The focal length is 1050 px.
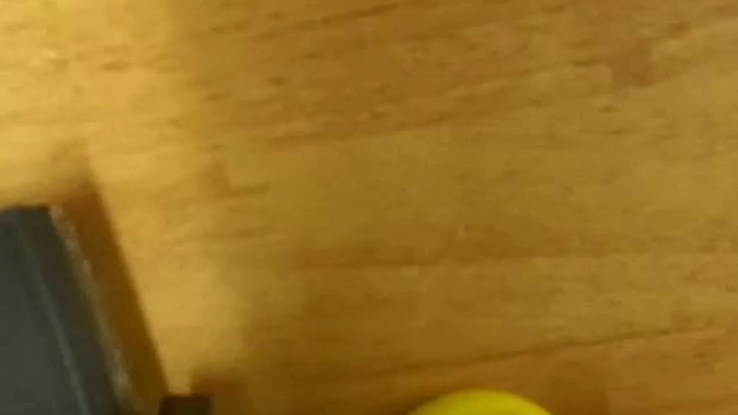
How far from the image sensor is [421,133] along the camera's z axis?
0.562 ft

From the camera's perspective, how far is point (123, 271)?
165 millimetres

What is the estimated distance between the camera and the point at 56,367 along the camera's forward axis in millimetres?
140

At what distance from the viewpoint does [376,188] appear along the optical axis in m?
0.171

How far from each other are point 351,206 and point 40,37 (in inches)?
2.17

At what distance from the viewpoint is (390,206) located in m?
0.171

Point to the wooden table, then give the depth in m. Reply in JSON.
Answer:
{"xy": [524, 66], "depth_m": 0.173}

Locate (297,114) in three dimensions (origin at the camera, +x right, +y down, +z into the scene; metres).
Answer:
(-0.012, -0.015, 0.168)

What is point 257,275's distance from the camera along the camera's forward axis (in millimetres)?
168

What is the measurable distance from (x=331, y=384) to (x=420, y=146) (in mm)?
42

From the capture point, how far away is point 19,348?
14.0cm

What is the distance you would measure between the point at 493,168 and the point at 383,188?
1.8 cm

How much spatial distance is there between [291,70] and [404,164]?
0.024 meters

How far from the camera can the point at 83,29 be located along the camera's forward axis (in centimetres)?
16.2

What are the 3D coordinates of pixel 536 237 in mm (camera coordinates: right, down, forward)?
(27, 5, 176)
